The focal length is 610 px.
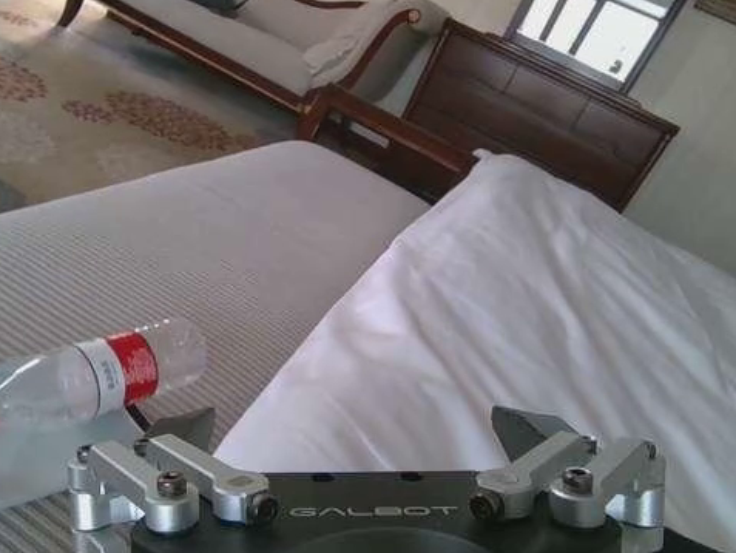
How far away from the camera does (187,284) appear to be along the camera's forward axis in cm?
73.9

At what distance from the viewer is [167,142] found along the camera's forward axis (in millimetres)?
2378

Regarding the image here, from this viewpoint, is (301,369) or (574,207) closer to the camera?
(301,369)

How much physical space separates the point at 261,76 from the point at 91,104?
34.68 inches

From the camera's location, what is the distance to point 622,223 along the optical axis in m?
1.369

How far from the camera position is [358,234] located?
3.784ft

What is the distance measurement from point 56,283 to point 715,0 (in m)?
3.357

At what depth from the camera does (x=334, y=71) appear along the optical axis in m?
2.875

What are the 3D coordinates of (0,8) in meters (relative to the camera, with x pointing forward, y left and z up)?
(2.965, 1.874, 1.370)

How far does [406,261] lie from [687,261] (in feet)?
2.972

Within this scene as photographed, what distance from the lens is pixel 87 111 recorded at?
2.289m

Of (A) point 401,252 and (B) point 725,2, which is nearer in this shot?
(A) point 401,252

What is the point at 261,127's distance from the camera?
3115 millimetres

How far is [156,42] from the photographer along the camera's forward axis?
3368mm

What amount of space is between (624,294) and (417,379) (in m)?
0.578

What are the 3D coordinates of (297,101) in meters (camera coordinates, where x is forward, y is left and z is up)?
(2.945, 0.346, 0.851)

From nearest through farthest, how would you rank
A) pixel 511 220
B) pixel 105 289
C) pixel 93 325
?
pixel 93 325
pixel 105 289
pixel 511 220

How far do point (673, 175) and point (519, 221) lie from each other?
2.647 meters

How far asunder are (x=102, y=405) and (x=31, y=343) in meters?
0.128

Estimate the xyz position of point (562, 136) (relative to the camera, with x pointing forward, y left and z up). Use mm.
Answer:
(2934, -909, 656)

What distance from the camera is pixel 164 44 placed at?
3.272 metres

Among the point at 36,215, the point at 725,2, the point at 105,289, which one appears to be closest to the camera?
the point at 105,289

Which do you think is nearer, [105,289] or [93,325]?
[93,325]
